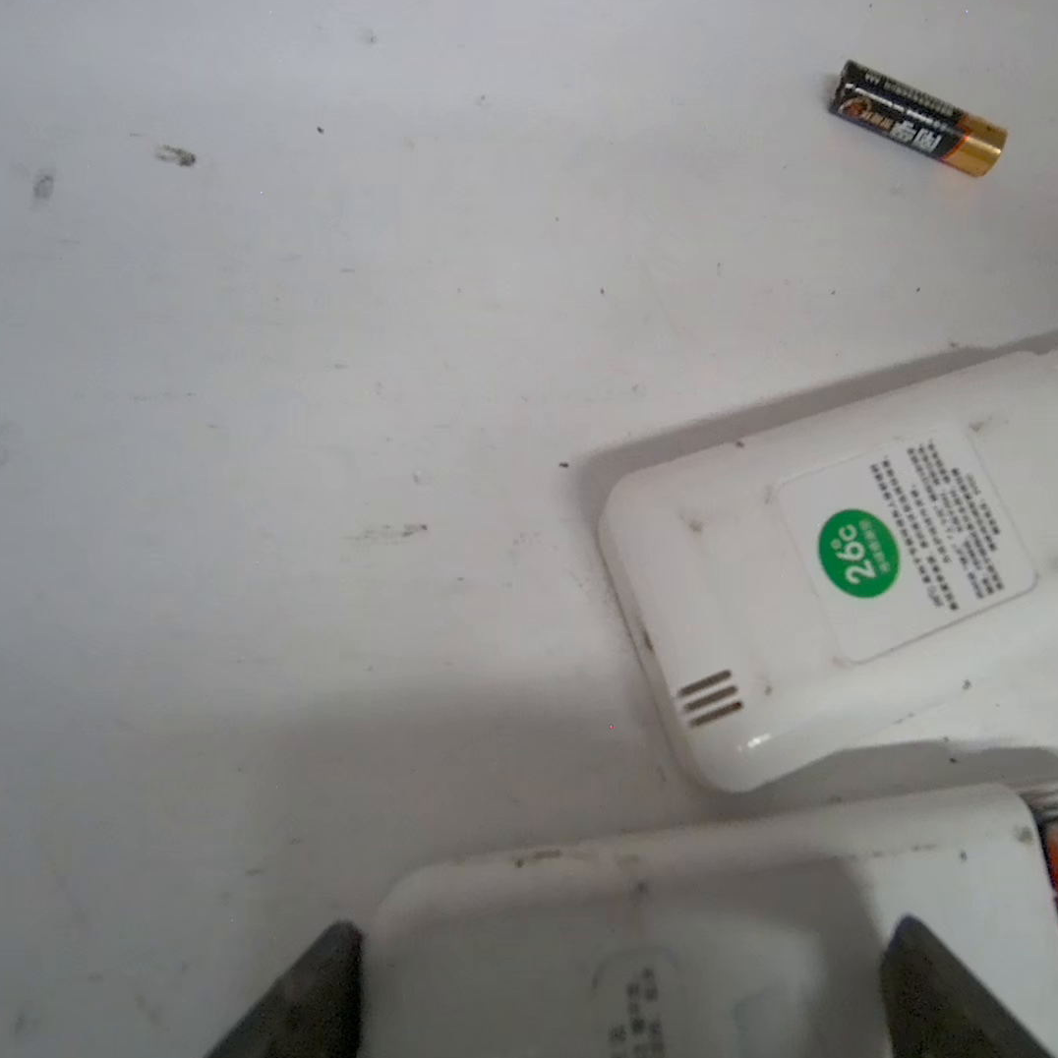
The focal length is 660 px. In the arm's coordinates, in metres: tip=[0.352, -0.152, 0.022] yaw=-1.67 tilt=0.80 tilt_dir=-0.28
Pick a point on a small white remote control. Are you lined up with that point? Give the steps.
Small white remote control: pixel (698, 966)
Going straight down, the gripper lands at: (612, 954)
Error right in the picture: about 0.012 m
Error up in the picture: about -0.002 m
Picture right, in the arm's axes = (cos(yaw), sin(yaw)) = (cos(-1.67), sin(-1.67)) = (-0.099, -0.995)
Picture up, in the arm's axes = (-sin(yaw), cos(yaw)) = (0.995, -0.099)
Move = error right * picture right + error up * picture up = 0.012 * (-0.099, -0.995) + (-0.002) * (0.995, -0.099) = (-0.003, -0.012) m
Target = tip + move = (0.352, -0.152) + (-0.003, -0.012) = (0.349, -0.164) m
Distance to move = sqrt((-0.003)^2 + (-0.012)^2) = 0.012 m
Lined up (within 0.02 m)? 0.012 < 0.02, so yes
